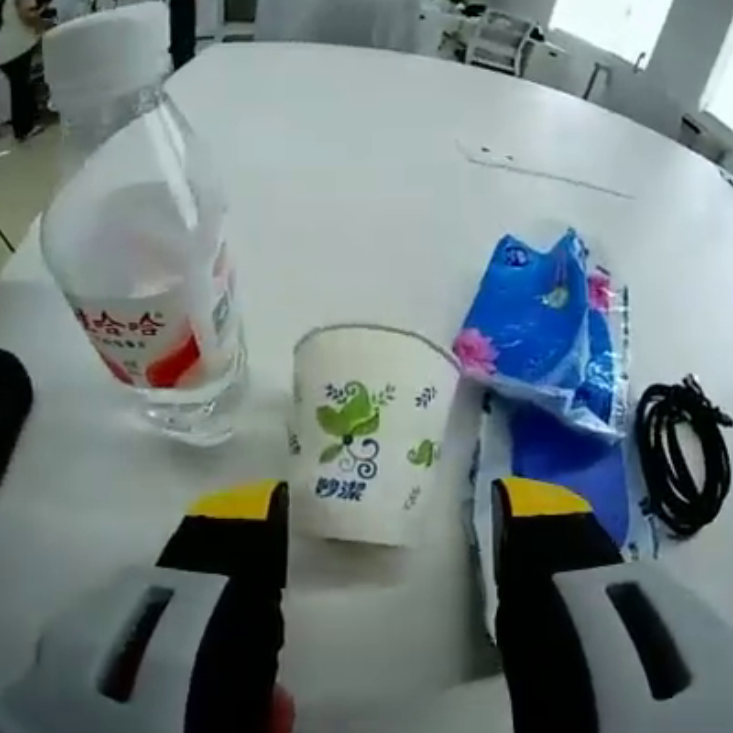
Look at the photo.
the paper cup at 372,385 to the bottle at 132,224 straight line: 0.093 m.
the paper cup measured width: 0.056 m.
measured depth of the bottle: 0.075 m.
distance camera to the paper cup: 0.135 m.
